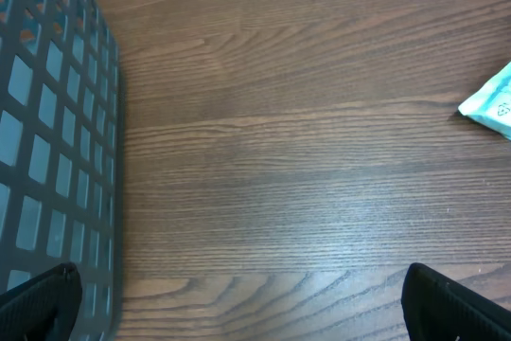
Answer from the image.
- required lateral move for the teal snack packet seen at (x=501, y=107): Right
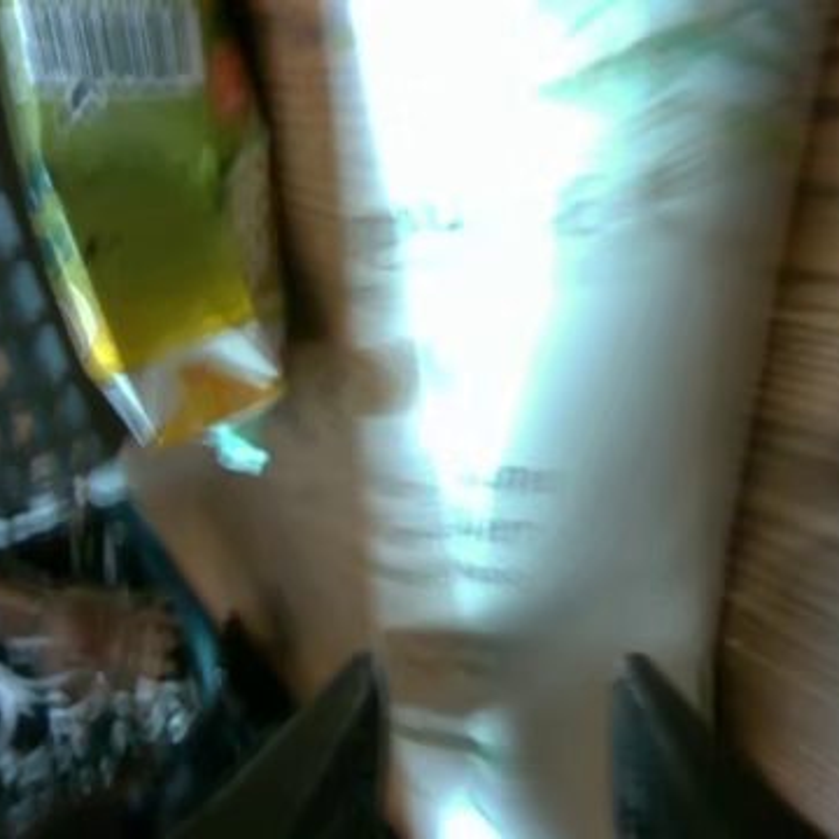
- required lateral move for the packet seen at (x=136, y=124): Left
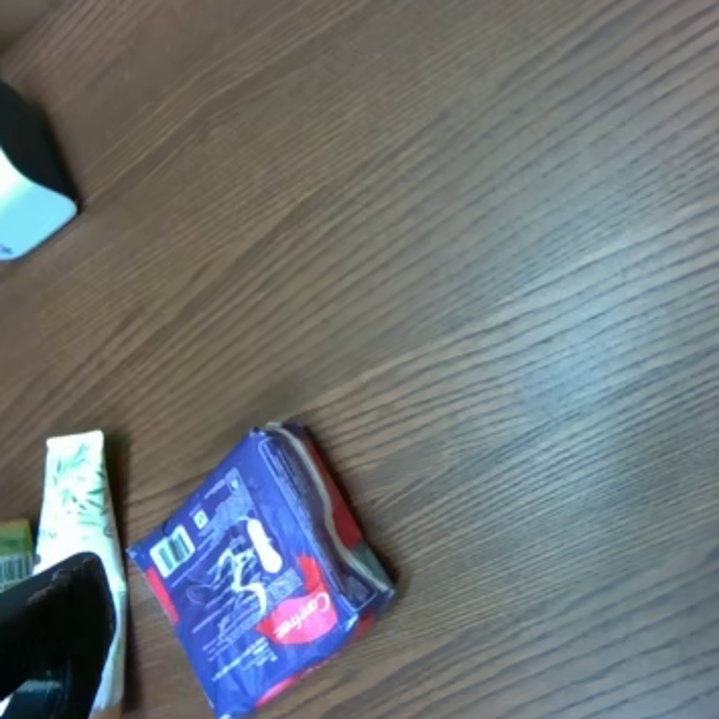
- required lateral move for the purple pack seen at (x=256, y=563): Left
